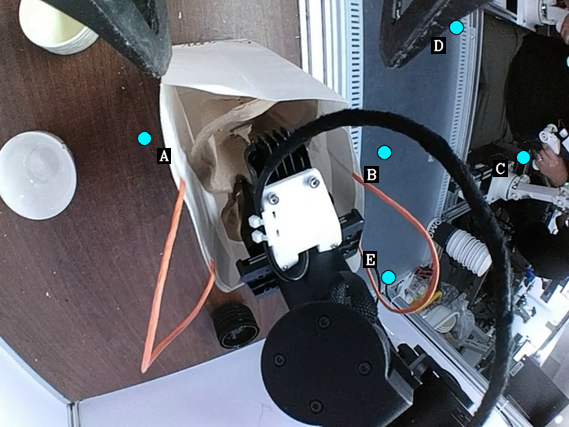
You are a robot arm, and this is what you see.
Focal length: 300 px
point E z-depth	88.4 cm
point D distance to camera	53.8 cm
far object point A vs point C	point C
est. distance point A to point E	78.3 cm
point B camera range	61.6 cm
